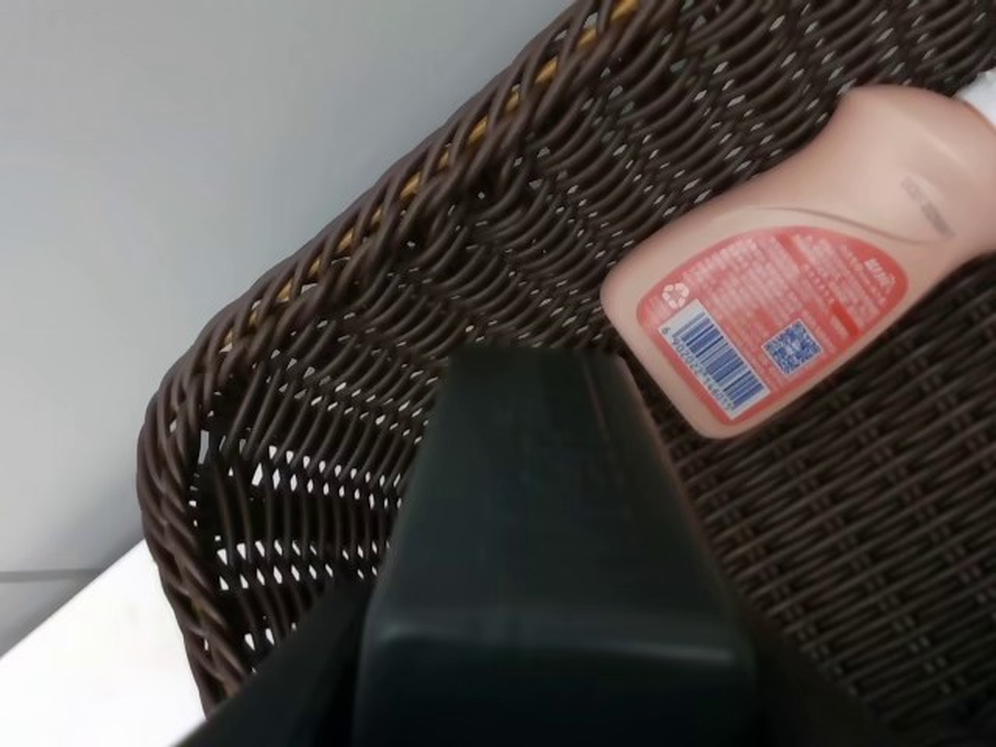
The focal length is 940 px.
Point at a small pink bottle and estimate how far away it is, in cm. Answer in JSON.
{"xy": [752, 296], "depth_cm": 22.6}
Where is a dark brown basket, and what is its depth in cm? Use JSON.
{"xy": [848, 514], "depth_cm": 26.0}
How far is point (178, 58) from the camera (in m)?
0.235
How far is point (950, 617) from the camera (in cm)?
24.7
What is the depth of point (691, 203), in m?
0.249
